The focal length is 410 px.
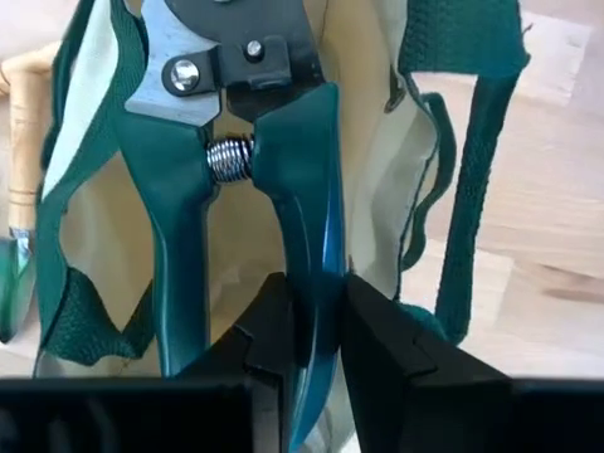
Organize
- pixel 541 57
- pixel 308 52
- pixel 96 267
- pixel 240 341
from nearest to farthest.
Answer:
1. pixel 240 341
2. pixel 308 52
3. pixel 96 267
4. pixel 541 57

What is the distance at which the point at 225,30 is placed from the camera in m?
0.089

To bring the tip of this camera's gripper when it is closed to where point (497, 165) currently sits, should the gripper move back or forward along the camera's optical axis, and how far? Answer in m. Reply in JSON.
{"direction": "forward", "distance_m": 0.140}

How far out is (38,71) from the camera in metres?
0.231

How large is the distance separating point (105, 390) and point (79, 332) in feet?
0.334

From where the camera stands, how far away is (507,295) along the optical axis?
0.262 metres

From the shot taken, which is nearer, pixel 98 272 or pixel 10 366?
pixel 98 272

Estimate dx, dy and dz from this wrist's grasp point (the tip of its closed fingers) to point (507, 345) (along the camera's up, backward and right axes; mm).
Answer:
(-58, -157, 126)

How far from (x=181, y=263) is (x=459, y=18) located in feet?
0.294

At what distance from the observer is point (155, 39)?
0.090 meters

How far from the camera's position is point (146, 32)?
9.1 centimetres

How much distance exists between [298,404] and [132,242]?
6.1 cm

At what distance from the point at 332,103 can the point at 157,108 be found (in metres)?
0.040

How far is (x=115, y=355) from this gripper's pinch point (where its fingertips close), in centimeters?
6.6

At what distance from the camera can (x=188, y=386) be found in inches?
1.34

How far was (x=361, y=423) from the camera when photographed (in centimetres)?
8.4

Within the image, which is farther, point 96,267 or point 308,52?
point 96,267

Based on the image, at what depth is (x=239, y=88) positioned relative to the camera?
0.306 feet

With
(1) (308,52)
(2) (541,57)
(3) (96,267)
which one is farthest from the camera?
(2) (541,57)

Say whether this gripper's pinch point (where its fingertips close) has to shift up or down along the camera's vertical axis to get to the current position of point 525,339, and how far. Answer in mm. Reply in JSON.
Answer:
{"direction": "down", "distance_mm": 54}

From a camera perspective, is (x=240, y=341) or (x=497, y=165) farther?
(x=497, y=165)

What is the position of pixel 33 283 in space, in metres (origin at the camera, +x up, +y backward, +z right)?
(-0.037, -0.253, -0.174)

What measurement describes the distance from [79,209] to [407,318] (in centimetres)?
9.2

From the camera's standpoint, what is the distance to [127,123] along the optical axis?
94 mm

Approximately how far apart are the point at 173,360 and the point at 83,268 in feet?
0.133

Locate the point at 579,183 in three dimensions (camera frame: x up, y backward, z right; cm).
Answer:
(2.6, -25.3, 16.6)

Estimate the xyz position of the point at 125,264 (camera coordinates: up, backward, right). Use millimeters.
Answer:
(-11, -113, -50)
